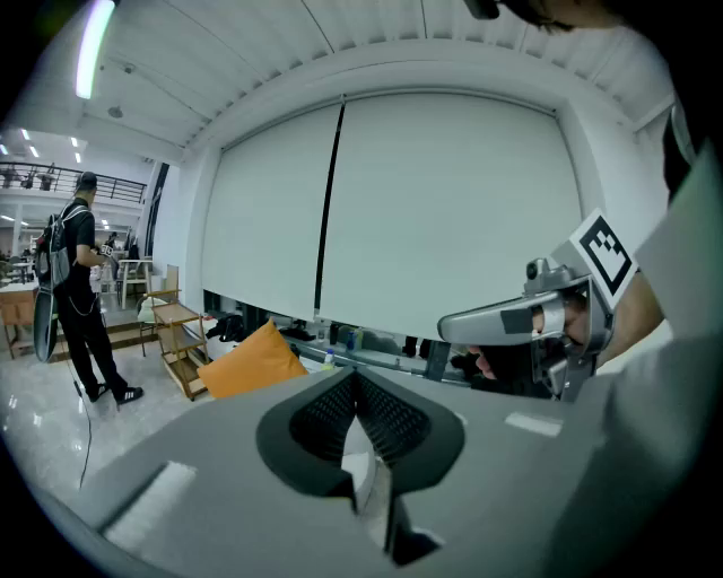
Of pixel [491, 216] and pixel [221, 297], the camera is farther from pixel [221, 297].
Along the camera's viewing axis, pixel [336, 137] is 103.5 centimeters out.
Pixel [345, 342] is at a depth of 171.6 centimeters.
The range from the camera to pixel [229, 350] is 124.1 centimeters.
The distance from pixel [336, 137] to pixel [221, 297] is 242.9 centimeters.
